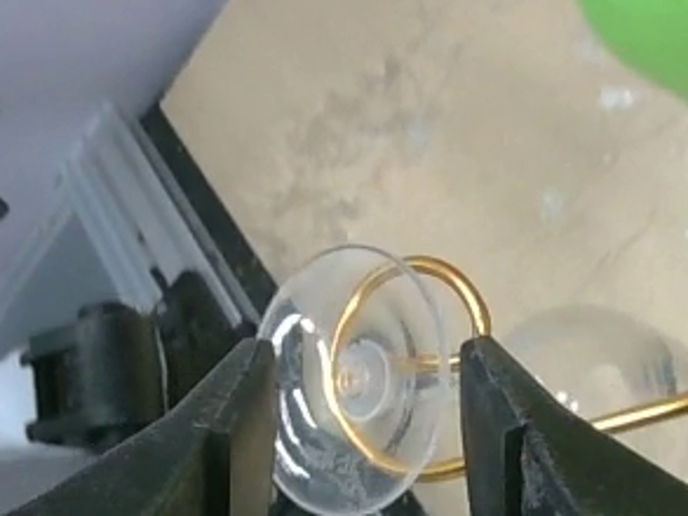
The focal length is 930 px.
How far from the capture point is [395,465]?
22.0cm

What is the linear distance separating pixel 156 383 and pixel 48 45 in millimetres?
317

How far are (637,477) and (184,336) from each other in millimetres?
610

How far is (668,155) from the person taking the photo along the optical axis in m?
0.479

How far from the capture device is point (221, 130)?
0.717m

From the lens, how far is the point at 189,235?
71.8cm

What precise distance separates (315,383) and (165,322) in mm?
468

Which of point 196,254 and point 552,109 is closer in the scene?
point 552,109

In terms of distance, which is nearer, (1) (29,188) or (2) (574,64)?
(2) (574,64)

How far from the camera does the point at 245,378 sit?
12.1cm

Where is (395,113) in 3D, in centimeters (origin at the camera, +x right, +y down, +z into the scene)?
(3.4, -9.5, 60.4)

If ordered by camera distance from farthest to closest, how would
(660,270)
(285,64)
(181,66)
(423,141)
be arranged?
(181,66)
(285,64)
(423,141)
(660,270)

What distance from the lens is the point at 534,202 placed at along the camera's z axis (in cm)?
52.7

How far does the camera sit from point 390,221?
0.594 meters

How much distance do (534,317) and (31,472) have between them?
482mm

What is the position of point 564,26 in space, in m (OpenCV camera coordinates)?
(0.128, -0.134, 0.530)

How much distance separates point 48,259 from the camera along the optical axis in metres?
0.845

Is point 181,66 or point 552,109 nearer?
point 552,109

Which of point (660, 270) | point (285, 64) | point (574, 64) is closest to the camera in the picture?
point (660, 270)

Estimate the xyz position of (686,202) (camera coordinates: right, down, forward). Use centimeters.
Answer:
(17.6, -2.8, 46.9)

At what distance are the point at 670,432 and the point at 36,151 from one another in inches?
22.53

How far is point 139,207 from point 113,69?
0.119 meters

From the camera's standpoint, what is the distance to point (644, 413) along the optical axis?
0.187 metres
